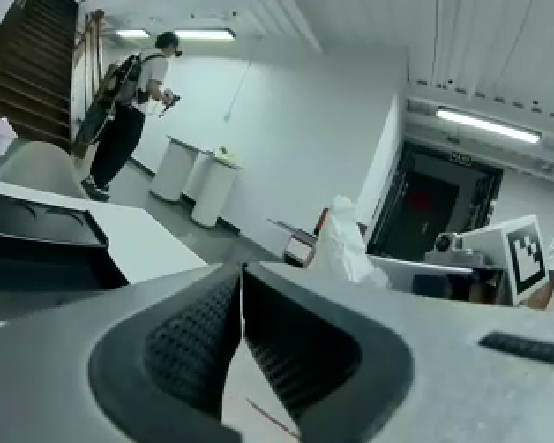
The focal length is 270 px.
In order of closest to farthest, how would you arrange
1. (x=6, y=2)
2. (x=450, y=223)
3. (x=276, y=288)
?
(x=276, y=288) < (x=6, y=2) < (x=450, y=223)

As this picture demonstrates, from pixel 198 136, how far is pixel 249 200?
1.185m

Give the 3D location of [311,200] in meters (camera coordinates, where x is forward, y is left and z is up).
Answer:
(2.742, -0.350, 0.207)

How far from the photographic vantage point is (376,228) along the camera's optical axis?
16.628 feet

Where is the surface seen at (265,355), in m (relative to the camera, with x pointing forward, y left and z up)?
(0.109, 0.003, -0.054)

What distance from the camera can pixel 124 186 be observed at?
2785mm

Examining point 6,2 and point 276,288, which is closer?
point 276,288

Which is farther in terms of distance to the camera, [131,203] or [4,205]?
[131,203]

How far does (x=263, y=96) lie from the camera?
9.662 ft

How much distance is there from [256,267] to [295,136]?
284.8 centimetres

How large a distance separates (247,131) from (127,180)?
163.3 centimetres

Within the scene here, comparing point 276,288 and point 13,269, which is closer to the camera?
point 276,288

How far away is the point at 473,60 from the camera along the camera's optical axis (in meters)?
2.038

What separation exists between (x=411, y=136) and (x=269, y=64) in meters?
2.748

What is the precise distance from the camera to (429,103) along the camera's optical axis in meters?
2.956

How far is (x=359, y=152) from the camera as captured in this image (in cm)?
255.5

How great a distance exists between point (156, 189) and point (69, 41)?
3.040 meters

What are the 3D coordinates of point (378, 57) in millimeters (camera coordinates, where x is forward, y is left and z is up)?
(2432, -1157, 1664)

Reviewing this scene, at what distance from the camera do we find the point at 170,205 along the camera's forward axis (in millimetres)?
2967

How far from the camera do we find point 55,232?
0.398 metres

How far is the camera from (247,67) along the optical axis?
3.032 meters

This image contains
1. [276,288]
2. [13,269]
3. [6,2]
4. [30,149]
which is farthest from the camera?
[6,2]

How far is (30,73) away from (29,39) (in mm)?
689
